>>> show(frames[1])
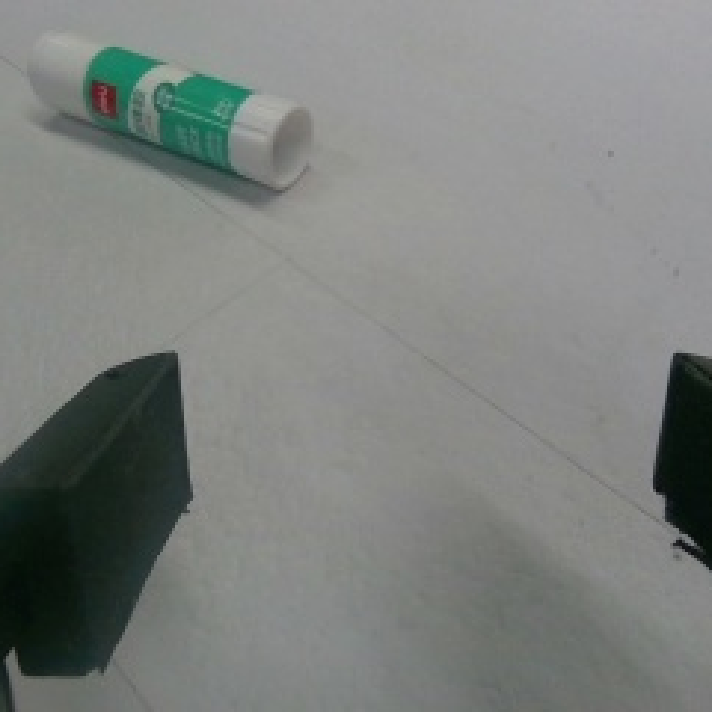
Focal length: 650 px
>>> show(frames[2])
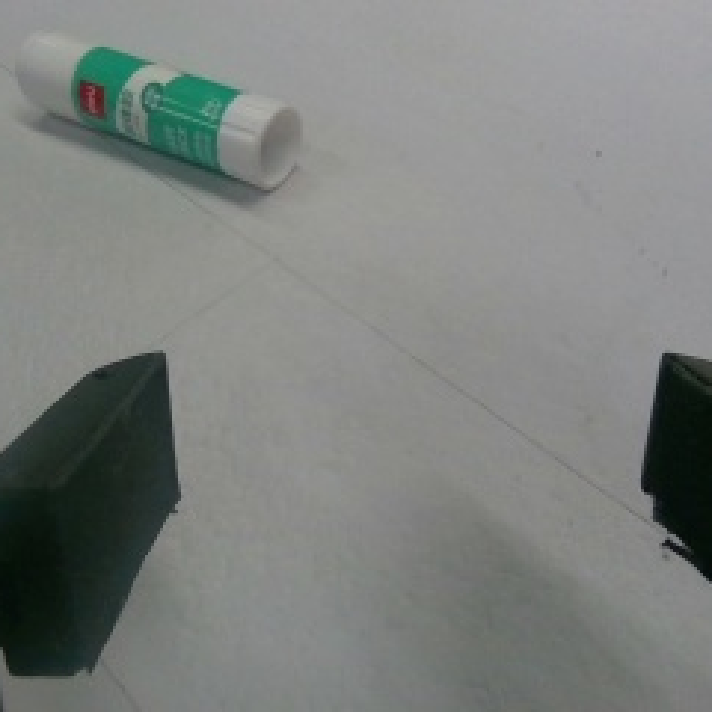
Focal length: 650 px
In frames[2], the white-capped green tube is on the left.
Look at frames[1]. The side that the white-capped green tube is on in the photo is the left.
